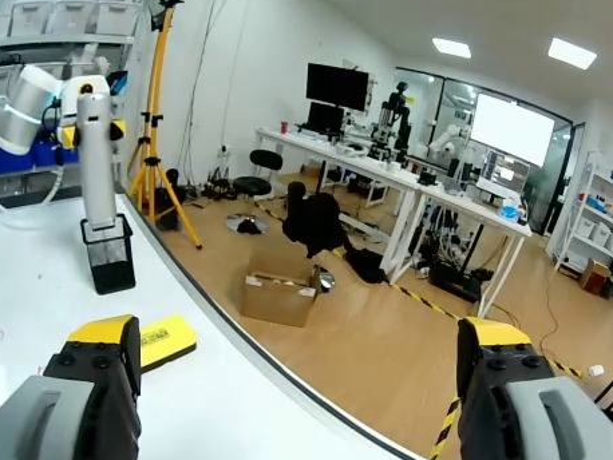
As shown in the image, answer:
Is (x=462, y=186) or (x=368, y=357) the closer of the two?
(x=368, y=357)

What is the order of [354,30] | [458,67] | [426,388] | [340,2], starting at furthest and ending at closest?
[458,67]
[354,30]
[340,2]
[426,388]

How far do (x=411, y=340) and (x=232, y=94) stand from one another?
2758 millimetres

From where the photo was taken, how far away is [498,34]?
2284 millimetres

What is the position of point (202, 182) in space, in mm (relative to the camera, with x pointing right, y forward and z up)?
(-1118, 2869, 497)

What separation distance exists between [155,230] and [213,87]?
2.449m

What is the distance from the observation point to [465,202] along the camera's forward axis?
1563 millimetres

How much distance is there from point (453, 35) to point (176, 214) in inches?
165.13

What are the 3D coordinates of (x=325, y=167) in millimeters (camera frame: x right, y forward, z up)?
(217, 3068, 686)

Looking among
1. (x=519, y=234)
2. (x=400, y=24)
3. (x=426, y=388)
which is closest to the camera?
(x=426, y=388)

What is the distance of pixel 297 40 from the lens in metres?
2.934

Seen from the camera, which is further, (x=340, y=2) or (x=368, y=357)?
(x=340, y=2)

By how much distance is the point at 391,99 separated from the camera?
132.03 inches

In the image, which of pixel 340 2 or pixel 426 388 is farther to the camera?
pixel 340 2

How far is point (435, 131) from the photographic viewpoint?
16.552ft

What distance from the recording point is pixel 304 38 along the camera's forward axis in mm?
2997

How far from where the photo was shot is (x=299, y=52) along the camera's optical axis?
10.022 ft

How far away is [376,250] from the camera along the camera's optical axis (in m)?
2.485

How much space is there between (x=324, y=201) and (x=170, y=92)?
178.6cm

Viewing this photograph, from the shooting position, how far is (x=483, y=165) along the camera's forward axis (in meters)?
1.716

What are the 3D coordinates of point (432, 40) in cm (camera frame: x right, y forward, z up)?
(207.0, 342.7, 295.1)

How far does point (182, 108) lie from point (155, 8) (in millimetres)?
1047

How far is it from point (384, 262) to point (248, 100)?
223.2cm
